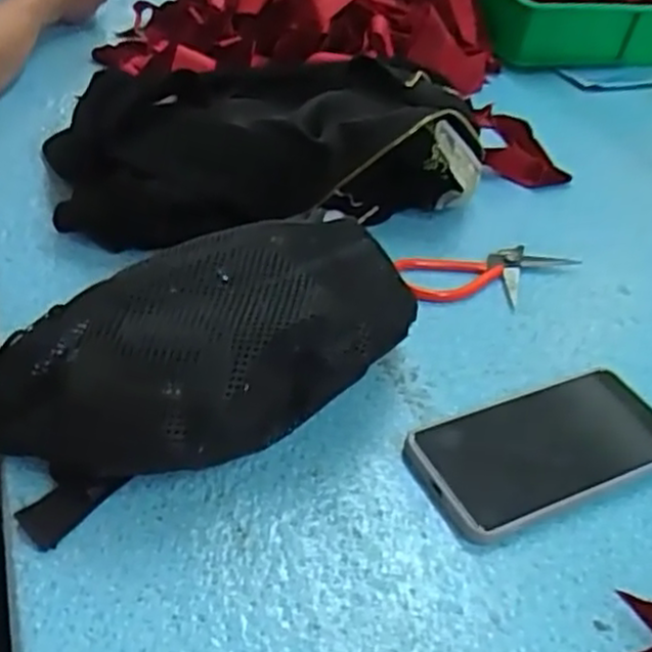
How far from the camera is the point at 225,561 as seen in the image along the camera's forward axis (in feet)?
1.241

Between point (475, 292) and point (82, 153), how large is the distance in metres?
0.309

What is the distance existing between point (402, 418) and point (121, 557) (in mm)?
186

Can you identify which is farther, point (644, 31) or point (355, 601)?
point (644, 31)

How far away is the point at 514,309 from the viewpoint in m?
0.565

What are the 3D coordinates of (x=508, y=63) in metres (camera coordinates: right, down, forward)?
(0.216, -0.312, 0.906)

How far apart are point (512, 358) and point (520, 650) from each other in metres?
0.210

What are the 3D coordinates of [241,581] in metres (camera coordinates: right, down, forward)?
(-0.042, 0.125, 0.373)

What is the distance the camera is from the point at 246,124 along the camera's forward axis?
567mm

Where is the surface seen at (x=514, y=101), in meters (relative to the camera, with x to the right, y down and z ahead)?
(0.203, -0.243, 0.824)

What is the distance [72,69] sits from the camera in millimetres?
758

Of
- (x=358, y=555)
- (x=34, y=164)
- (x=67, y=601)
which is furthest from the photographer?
(x=34, y=164)

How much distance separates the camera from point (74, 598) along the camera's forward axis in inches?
13.87

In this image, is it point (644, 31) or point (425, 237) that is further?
point (644, 31)

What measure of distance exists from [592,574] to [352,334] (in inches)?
6.94

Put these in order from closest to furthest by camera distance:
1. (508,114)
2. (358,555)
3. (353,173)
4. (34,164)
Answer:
(358,555) < (353,173) < (34,164) < (508,114)

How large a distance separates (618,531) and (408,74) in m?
0.376

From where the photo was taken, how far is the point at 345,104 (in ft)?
1.917

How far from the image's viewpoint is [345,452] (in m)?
0.442

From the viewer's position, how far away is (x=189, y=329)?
38.6 centimetres

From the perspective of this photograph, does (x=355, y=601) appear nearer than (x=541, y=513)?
Yes

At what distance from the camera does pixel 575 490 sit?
42.7 centimetres

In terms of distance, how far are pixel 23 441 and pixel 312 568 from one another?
0.161m
